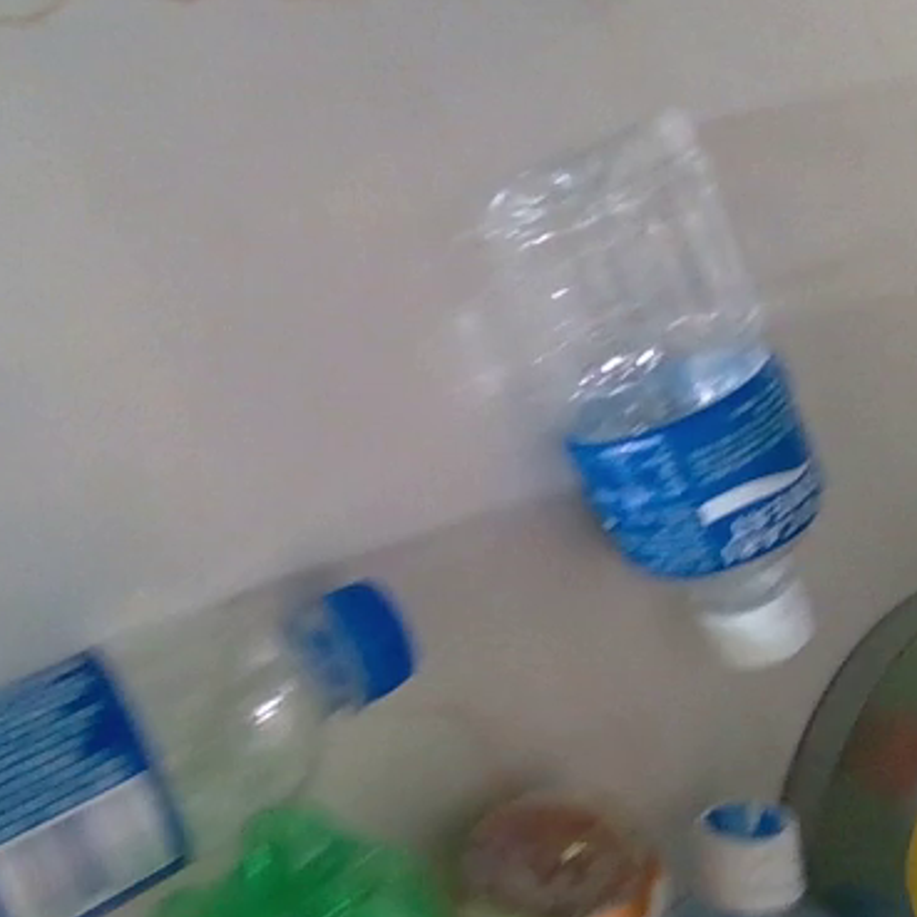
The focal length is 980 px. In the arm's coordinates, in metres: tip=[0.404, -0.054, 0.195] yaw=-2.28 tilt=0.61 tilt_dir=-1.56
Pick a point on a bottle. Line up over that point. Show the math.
Bottle: pixel (659, 383)
Going straight down, the gripper lands at: (99, 575)
Offset right in the picture ≈ 0.132 m
Offset up in the picture ≈ 0.047 m
Picture right, in the arm's axes = (cos(yaw), sin(yaw)) = (cos(-2.28), sin(-2.28)) = (-0.651, -0.759)
Picture up, in the arm's axes = (-sin(yaw), cos(yaw)) = (0.759, -0.651)
Move = offset right * picture right + offset up * picture up = 0.132 * (-0.651, -0.759) + 0.047 * (0.759, -0.651) = (-0.050, -0.131) m
Target = tip + move = (0.404, -0.054) + (-0.050, -0.131) = (0.354, -0.185) m
Distance to move = sqrt((-0.050)^2 + (-0.131)^2) = 0.140 m
Lined up before the move (within 0.02 m)? 0.140 >= 0.02, so no
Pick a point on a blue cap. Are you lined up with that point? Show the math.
Blue cap: pixel (366, 615)
Going straight down, the gripper lands at: (99, 575)
Offset right in the picture ≈ 0.060 m
Offset up in the picture ≈ -0.010 m
Picture right, in the arm's axes = (cos(yaw), sin(yaw)) = (cos(-2.28), sin(-2.28)) = (-0.651, -0.759)
Picture up, in the arm's axes = (-sin(yaw), cos(yaw)) = (0.759, -0.651)
Move = offset right * picture right + offset up * picture up = 0.060 * (-0.651, -0.759) + (-0.010) * (0.759, -0.651) = (-0.047, -0.039) m
Target = tip + move = (0.404, -0.054) + (-0.047, -0.039) = (0.357, -0.093) m
Distance to move = sqrt((-0.047)^2 + (-0.039)^2) = 0.061 m
Lined up (within 0.02 m)? 0.061 >= 0.02, so no
